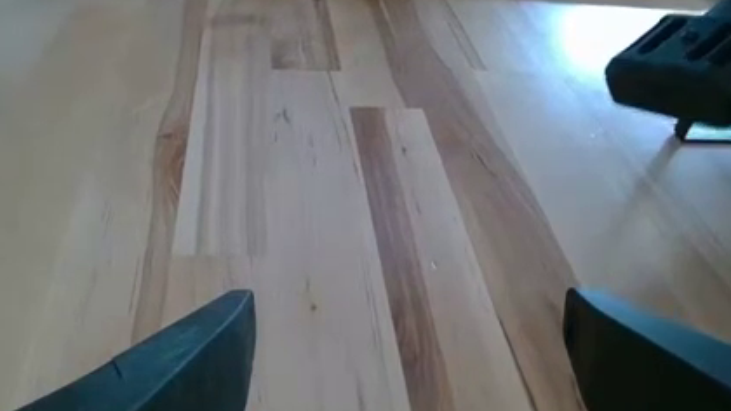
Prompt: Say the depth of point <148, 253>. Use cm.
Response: Point <148, 253> sits about 23.2 cm away.

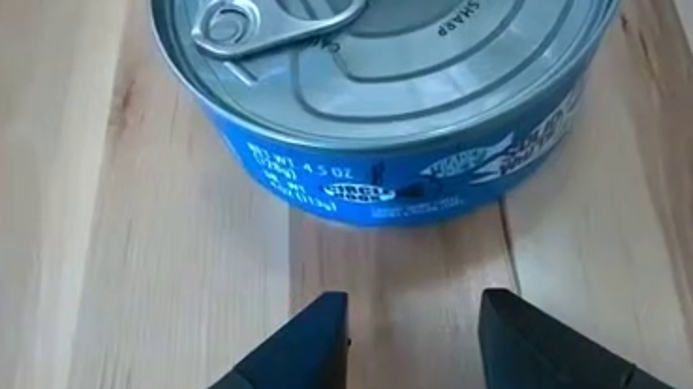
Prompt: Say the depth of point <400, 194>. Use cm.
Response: Point <400, 194> sits about 10.3 cm away.

